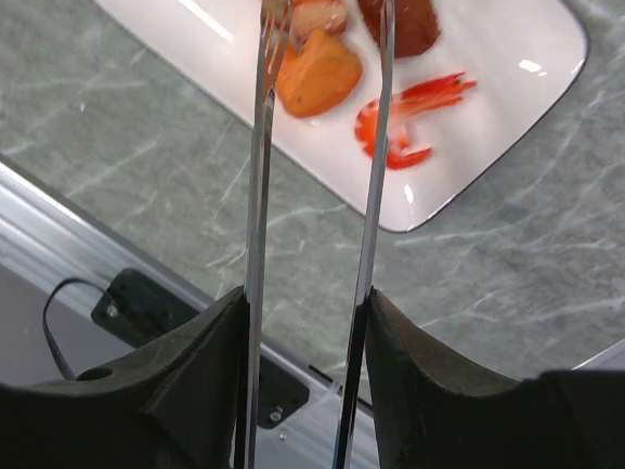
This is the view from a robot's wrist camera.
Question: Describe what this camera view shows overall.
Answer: A gripper with two long, shiny metal fingers on black mounts reaches over a pale plate with rounded corners. Several food-like items in orange, red and brown tones sit on the plate, which rests on a grey surface. A metallic rail and some black parts with a cable can be seen at the lower left.

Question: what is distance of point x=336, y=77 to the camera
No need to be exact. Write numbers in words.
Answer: twenty-four centimetres

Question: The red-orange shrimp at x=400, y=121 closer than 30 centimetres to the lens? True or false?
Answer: true

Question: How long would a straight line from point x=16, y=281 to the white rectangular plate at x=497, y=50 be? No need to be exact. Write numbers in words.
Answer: forty-one centimetres

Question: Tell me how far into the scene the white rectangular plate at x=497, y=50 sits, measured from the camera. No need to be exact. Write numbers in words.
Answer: twenty-three centimetres

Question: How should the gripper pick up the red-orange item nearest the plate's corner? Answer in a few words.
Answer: Pinch gently around its thicker body.

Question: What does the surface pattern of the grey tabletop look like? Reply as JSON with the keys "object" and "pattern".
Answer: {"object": "grey tabletop", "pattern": "mottled, stone-like"}

